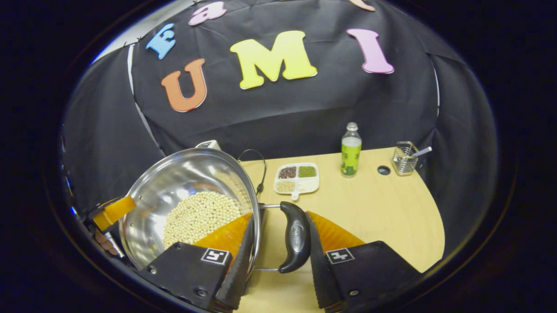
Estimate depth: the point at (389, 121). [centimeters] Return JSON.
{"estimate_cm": 58.4}
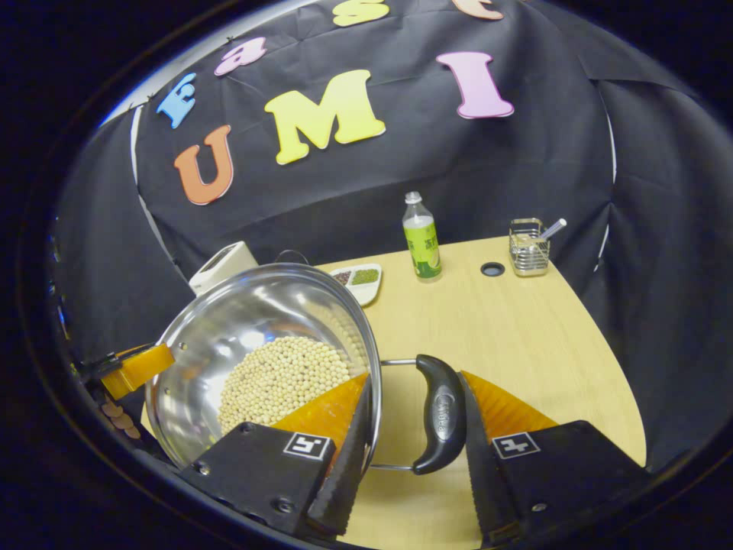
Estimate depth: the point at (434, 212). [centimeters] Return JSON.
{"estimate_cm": 71.4}
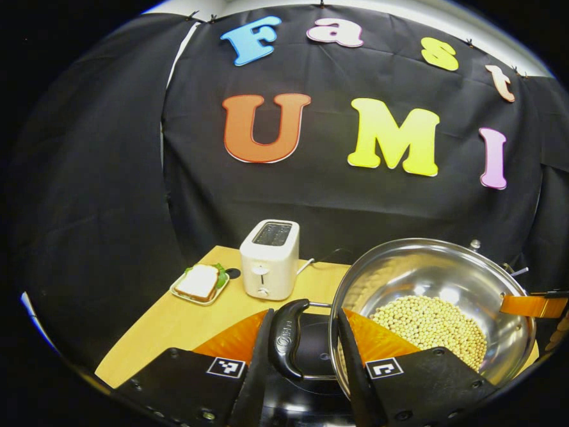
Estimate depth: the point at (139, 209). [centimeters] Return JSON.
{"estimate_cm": 62.9}
